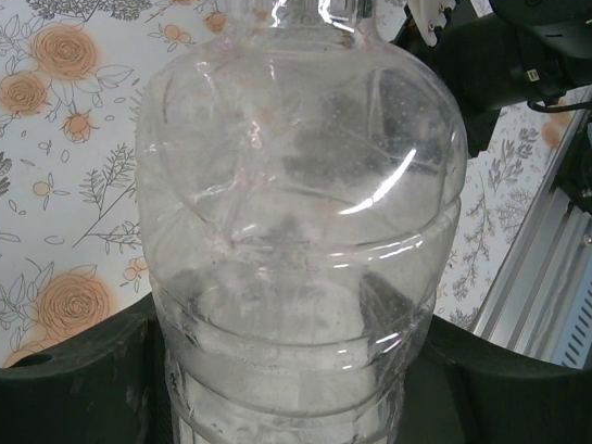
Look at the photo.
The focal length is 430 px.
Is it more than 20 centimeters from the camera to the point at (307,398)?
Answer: no
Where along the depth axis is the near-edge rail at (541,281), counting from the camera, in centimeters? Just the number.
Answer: 42.8
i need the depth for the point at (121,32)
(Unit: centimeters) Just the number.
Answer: 30.2
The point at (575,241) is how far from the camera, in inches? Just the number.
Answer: 18.2
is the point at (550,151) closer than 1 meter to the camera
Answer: yes
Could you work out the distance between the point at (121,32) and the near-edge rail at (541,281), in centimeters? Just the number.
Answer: 43.7
